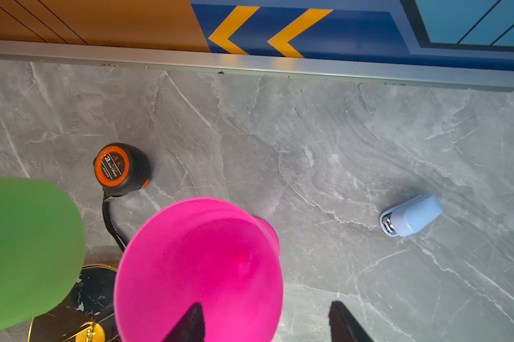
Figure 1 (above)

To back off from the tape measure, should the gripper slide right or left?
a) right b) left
a) right
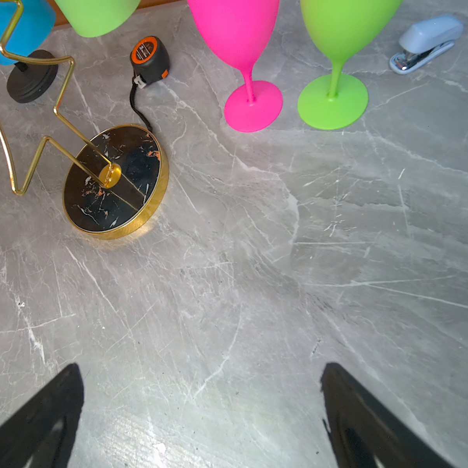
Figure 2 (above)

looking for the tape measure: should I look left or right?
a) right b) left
b) left
